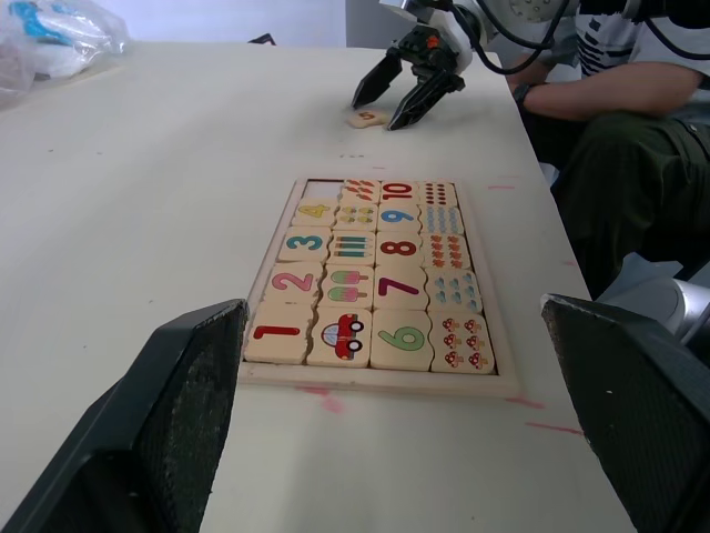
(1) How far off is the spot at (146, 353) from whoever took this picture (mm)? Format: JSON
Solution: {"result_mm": 67}
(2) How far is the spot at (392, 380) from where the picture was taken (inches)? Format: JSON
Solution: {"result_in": 7.5}
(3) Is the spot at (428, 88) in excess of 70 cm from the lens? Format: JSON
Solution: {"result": false}
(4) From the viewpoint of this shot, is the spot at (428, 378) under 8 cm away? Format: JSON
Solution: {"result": false}
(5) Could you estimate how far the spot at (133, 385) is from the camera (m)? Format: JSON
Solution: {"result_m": 0.061}
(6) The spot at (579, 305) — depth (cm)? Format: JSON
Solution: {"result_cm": 9.0}
